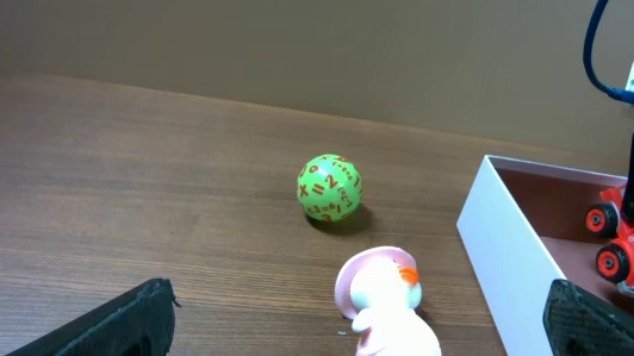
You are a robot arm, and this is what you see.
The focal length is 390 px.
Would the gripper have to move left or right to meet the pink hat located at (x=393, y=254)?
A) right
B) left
A
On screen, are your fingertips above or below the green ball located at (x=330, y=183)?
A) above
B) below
B
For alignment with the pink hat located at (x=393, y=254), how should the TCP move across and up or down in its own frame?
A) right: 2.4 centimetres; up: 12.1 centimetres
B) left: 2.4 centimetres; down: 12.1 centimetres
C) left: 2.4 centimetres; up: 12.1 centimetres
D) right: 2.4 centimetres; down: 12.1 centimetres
D
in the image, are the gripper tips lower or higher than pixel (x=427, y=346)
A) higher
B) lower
A
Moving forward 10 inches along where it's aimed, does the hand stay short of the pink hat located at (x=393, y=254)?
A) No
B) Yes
A
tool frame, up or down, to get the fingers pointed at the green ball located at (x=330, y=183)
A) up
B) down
B
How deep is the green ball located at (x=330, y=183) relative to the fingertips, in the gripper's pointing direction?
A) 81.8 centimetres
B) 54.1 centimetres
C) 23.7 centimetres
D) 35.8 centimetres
C
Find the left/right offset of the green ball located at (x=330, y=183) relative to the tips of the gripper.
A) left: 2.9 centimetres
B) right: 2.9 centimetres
A
